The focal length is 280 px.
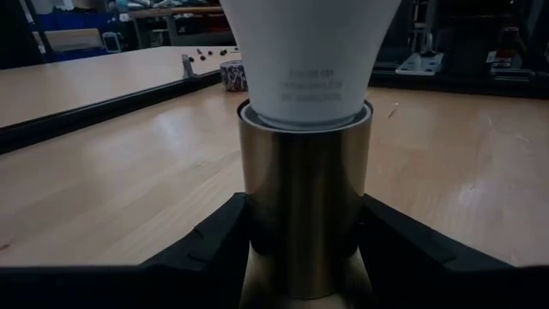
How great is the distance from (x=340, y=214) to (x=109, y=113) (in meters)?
0.35

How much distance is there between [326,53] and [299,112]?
0.051 ft

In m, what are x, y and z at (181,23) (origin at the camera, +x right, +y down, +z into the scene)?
(-1.227, -1.721, 3.556)

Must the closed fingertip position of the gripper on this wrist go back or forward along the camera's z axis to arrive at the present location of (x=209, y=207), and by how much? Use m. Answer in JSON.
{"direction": "forward", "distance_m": 0.059}

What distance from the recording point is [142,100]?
0.38 m

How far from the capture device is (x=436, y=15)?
0.35 metres

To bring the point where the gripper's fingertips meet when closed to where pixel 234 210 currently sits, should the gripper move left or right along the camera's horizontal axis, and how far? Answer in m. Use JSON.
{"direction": "left", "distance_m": 0.023}

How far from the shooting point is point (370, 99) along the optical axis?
0.34 meters

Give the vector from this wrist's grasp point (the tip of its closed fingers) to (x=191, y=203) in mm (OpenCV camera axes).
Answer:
(-63, 10, 64)

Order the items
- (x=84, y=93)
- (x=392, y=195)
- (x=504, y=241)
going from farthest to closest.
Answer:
1. (x=84, y=93)
2. (x=392, y=195)
3. (x=504, y=241)

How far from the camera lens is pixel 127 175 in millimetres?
211

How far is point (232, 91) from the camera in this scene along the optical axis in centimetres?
41.6

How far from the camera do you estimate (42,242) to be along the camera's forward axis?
0.480 feet

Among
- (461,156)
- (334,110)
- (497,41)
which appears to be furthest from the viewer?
(497,41)

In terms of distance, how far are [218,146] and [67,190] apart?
4.52 inches

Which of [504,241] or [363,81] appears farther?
[504,241]

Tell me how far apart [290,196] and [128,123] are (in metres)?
0.30

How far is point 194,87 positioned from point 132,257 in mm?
345

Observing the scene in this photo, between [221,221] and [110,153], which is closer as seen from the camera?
[221,221]

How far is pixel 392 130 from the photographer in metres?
0.26

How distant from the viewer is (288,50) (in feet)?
0.20

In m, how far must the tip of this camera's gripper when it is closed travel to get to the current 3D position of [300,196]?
0.03

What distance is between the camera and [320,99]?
0.224 ft

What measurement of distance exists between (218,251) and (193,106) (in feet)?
1.08

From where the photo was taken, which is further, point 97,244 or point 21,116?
point 21,116

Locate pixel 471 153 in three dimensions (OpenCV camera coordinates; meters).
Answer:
(0.148, -0.003, 0.208)

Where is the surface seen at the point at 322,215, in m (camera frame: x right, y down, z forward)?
(0.014, 0.017, 0.082)
